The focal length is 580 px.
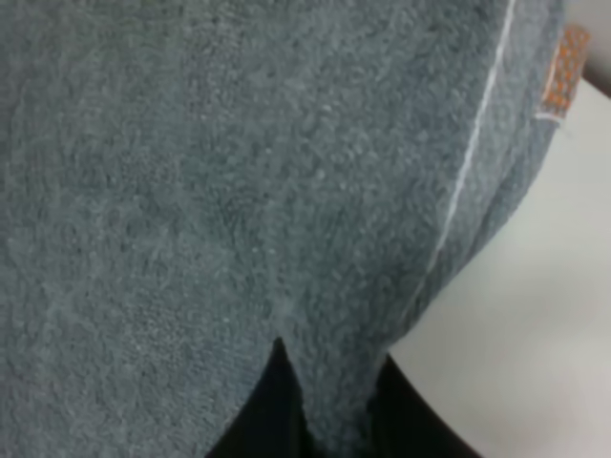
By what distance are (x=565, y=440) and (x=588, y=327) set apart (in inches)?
2.38

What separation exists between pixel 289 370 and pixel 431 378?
18.2cm

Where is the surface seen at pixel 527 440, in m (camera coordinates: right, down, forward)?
(0.110, 0.105, 0.292)

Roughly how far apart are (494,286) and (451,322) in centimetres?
2.6

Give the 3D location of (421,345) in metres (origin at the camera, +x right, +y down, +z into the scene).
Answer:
(0.052, 0.052, 0.263)

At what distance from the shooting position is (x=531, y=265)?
0.274 metres

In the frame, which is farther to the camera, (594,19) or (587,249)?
(587,249)

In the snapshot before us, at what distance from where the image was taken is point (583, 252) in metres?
0.282

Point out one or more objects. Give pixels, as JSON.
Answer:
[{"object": "grey terry cloth", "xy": [240, 191]}, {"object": "orange band", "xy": [565, 67]}]

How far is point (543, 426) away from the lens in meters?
0.294

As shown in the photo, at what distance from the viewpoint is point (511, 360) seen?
280 millimetres

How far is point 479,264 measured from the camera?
0.868 feet

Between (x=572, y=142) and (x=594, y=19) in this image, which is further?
(x=572, y=142)

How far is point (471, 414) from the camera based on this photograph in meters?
0.278

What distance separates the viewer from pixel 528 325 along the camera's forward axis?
279 mm

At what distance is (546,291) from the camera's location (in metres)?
0.279

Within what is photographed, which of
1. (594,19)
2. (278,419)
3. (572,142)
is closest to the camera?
(278,419)
